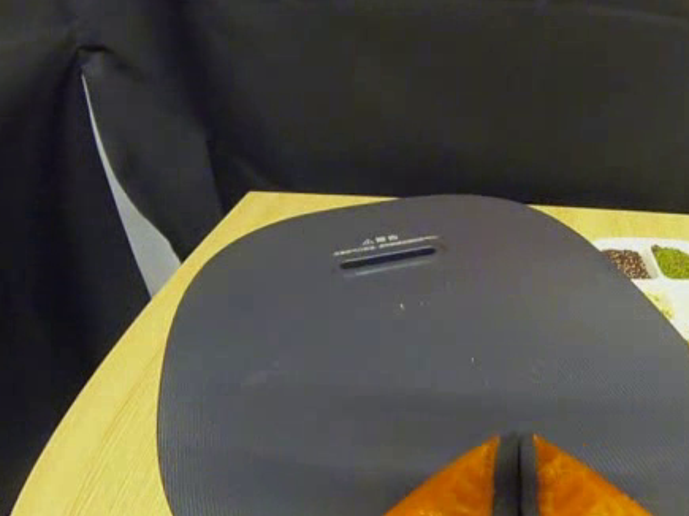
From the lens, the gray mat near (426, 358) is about 0.192 m away.
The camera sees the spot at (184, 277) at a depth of 0.646 m.
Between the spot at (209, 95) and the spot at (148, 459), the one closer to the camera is the spot at (148, 459).
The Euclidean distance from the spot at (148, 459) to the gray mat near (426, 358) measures 0.337 m.
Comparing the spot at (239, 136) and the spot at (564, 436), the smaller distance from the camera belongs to the spot at (564, 436).
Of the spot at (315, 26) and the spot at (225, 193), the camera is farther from the spot at (225, 193).
